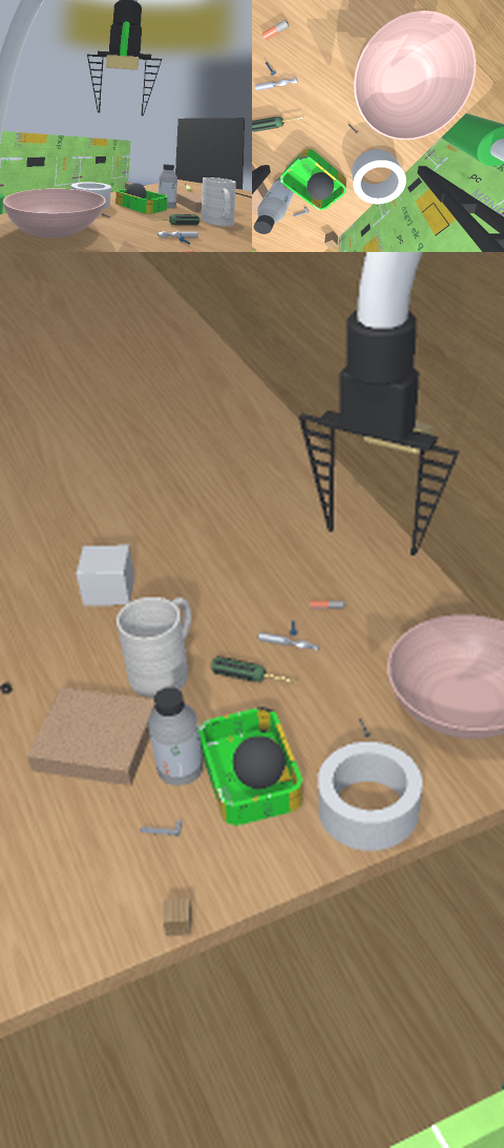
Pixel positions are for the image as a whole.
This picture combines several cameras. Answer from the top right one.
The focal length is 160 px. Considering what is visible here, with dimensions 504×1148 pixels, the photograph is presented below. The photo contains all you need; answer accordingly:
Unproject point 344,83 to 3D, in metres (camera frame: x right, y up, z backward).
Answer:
(-0.065, 0.078, -0.290)

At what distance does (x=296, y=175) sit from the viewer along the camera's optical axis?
1.039 ft

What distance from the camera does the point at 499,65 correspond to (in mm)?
1328

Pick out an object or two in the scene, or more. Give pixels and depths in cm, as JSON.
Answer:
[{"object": "ball", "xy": [320, 186], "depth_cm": 28.0}, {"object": "bottle", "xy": [273, 207], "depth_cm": 23.8}, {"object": "screwdriver", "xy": [268, 123], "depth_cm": 25.8}, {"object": "bolt", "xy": [270, 69], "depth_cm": 24.9}, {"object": "bowl", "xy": [415, 75], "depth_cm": 31.1}, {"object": "tray", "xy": [305, 171], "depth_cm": 31.9}]

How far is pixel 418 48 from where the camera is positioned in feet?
0.956

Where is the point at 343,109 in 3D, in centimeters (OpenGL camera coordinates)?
(-7.1, 3.1, -30.3)

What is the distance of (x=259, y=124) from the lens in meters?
0.255

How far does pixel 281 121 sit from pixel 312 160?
97mm

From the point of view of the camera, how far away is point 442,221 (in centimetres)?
56.5

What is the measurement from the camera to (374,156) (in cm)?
31.3

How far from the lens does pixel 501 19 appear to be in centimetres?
123.9

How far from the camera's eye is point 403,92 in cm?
31.5
